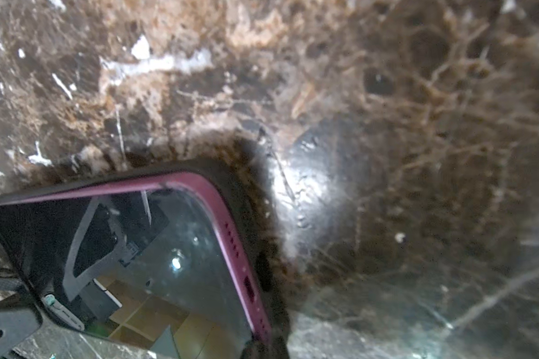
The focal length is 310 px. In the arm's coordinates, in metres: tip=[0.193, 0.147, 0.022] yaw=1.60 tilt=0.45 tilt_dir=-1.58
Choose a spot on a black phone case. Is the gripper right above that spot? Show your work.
Black phone case: at (238, 198)
Going straight down, the gripper lands at: (280, 315)
Offset right in the picture ≈ -0.014 m
Offset up in the picture ≈ 0.041 m
Picture right, in the arm's axes = (cos(yaw), sin(yaw)) = (cos(1.60), sin(1.60)) = (-0.029, 1.000)
Picture up, in the arm's axes = (-sin(yaw), cos(yaw)) = (-1.000, -0.029)
Move = offset right × picture right + offset up × picture up = -0.014 × (-0.029, 1.000) + 0.041 × (-1.000, -0.029) = (-0.041, -0.015) m
New position = tip + move = (0.193, 0.147) + (-0.041, -0.015) = (0.152, 0.132) m
Length of the move = √((-0.041)² + (-0.015)²) = 0.044 m
Lined up (within 0.02 m)? 0.044 ≥ 0.02, so no
